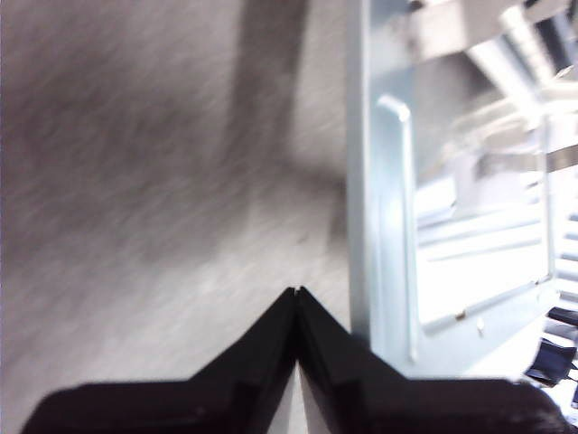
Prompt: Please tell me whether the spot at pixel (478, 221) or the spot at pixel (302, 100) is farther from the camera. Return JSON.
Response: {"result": "spot at pixel (478, 221)"}

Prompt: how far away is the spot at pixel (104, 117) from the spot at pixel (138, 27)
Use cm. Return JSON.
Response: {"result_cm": 2.8}

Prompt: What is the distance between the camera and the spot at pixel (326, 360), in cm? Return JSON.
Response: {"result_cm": 8.5}

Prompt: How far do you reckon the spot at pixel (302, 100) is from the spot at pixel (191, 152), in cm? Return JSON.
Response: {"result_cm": 6.2}

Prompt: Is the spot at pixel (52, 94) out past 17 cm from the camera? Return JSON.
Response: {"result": false}

